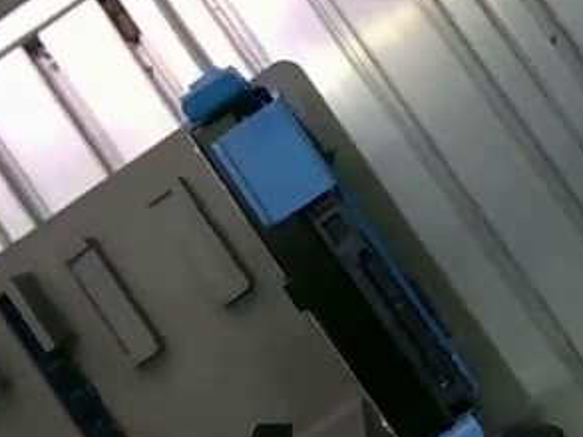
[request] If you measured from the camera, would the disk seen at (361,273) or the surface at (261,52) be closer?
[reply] disk seen at (361,273)
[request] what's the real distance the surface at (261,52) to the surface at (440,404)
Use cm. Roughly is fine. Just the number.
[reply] 20
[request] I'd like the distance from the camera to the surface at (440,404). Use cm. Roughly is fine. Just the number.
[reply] 20
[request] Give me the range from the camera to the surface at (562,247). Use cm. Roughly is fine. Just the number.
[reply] 35
